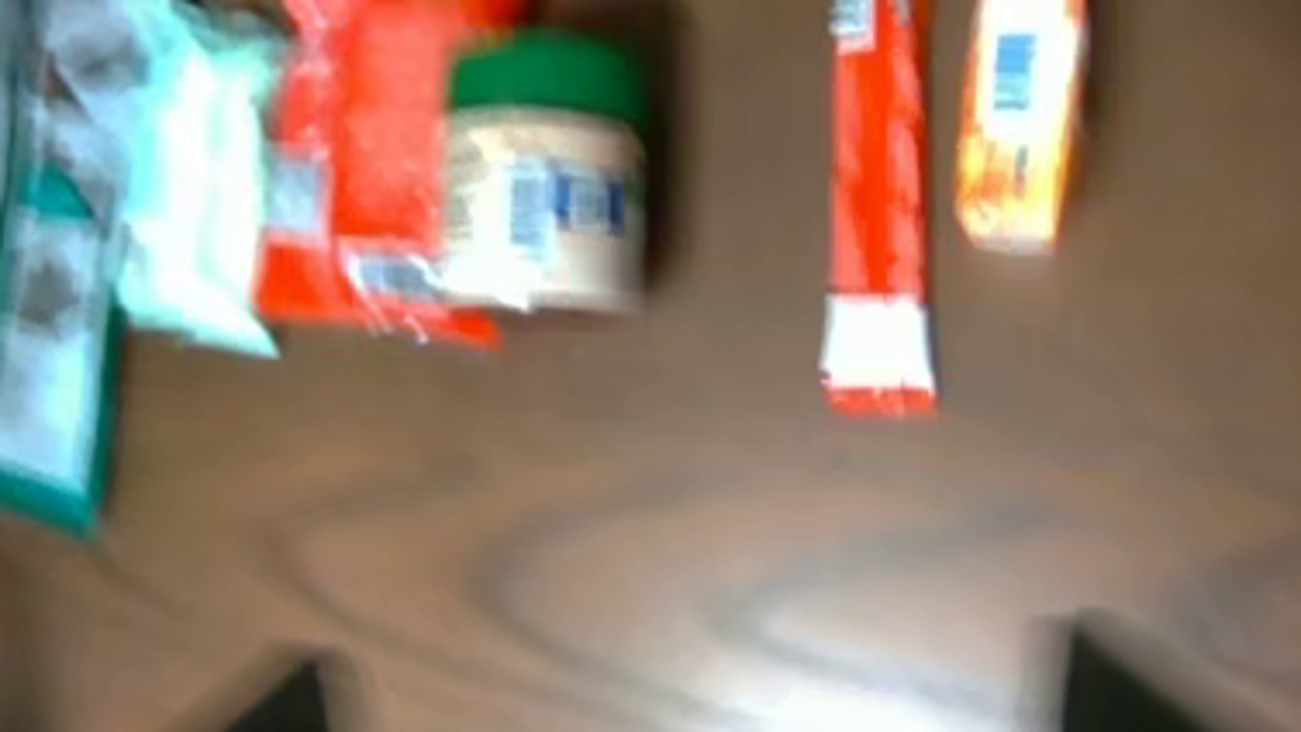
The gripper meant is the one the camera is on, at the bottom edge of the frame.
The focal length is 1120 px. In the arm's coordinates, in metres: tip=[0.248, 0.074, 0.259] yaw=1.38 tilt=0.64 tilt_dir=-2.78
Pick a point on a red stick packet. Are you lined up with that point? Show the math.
Red stick packet: pixel (874, 364)
Where the gripper would land if lowered vertically: (994, 511)
Error right in the image: about -0.034 m
Error up in the image: about 0.045 m
Image right, in the arm's axes = (cos(yaw), sin(yaw)) = (cos(1.38), sin(1.38)) = (0.190, 0.982)
Image up, in the arm's axes = (-sin(yaw), cos(yaw)) = (-0.982, 0.190)
Move = error right * image right + error up * image up = -0.034 * (0.190, 0.982) + 0.045 * (-0.982, 0.190) = (-0.051, -0.025) m
Goal = tip + move = (0.248, 0.074) + (-0.051, -0.025) = (0.197, 0.049) m
Distance to move = sqrt((-0.051)^2 + (-0.025)^2) = 0.057 m
Lined up (within 0.02 m)? 0.057 >= 0.02, so no
